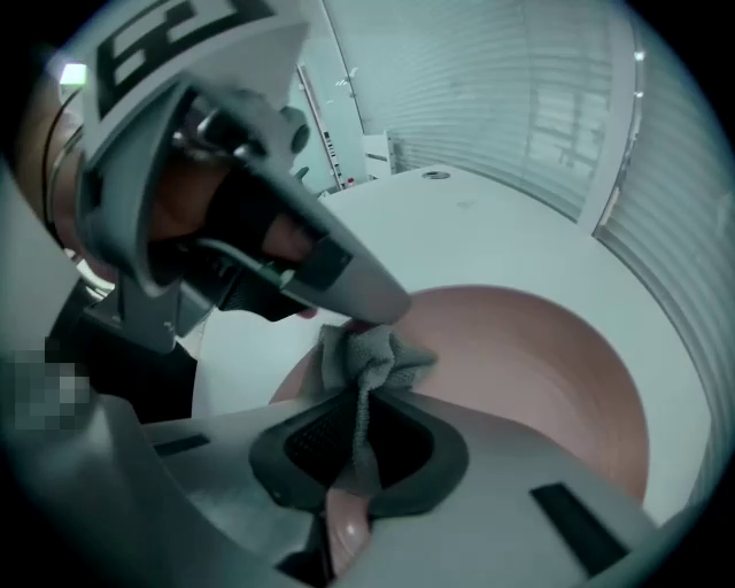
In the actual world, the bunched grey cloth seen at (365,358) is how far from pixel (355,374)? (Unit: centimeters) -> 1.3cm.
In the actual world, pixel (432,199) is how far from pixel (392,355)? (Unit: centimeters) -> 28.0cm.
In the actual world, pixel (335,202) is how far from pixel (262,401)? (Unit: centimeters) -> 37.6cm.
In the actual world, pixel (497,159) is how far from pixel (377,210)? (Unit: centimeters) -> 30.4cm.
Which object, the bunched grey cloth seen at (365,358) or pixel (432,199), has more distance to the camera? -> Pixel (432,199).
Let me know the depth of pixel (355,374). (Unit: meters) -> 0.107m.
